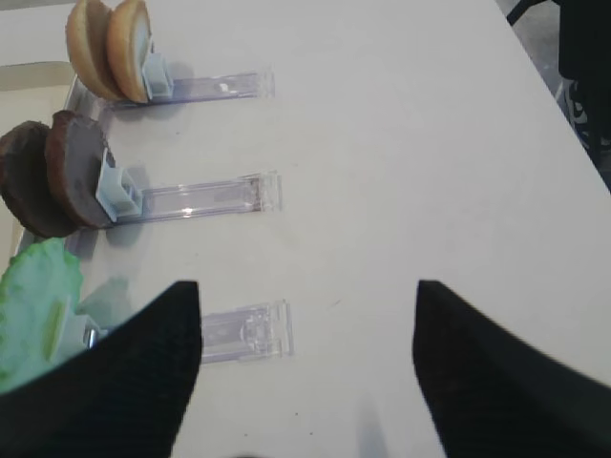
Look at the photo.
Query: Would you say the point at (516, 309) is behind the point at (99, 60), depth-wise, from the camera's view? Reply YES or NO.
Result: NO
Query: Depth estimate for the point at (491, 203), please. I need it in centimeters. Tell me briefly.
Result: Around 37.6 cm.
Query: What's the z-distance of the point at (189, 254) from the camera? I need it in centimeters. Tell me briefly.
Result: Roughly 35.0 cm from the viewpoint.
Query: how far away is the point at (86, 197) from the camera in this shot
I need it in centimeters. Tell me briefly.
Result: Roughly 31.6 cm.
Query: please estimate depth for the point at (474, 325)
I need it in centimeters. Answer in a sentence.
Result: I'd estimate 9.4 cm.
